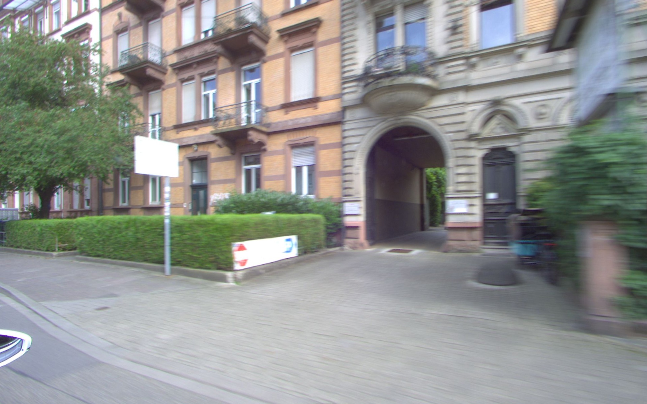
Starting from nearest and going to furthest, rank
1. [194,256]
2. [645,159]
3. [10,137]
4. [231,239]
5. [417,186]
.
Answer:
[645,159], [231,239], [194,256], [10,137], [417,186]

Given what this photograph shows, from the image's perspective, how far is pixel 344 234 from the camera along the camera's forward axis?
37.6ft

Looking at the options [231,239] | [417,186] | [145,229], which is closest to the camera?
[231,239]

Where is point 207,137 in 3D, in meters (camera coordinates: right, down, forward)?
(-5.30, -3.07, 15.04)

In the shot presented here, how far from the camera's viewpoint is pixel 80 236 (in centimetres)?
993

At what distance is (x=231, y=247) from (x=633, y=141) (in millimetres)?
6318

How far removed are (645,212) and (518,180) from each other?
6.51m

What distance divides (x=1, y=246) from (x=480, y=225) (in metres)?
18.2

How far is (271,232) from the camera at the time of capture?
7986 mm

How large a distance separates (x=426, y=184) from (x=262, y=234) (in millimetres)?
18155

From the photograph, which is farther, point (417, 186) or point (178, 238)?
point (417, 186)

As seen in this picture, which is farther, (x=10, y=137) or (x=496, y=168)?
(x=10, y=137)

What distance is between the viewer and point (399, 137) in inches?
514

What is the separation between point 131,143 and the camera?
1461 centimetres

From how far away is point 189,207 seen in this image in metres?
15.7

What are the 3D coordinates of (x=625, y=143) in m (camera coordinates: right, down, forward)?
(3.22, -0.67, 3.53)

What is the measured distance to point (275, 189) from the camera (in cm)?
1331

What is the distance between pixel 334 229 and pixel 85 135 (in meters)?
10.0

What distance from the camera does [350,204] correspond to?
11621 millimetres

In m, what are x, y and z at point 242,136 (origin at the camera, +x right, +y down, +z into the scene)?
(-3.44, -2.91, 13.92)

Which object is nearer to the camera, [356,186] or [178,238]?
[178,238]

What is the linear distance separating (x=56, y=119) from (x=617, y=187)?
1616cm

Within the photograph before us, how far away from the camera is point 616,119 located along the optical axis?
4010mm
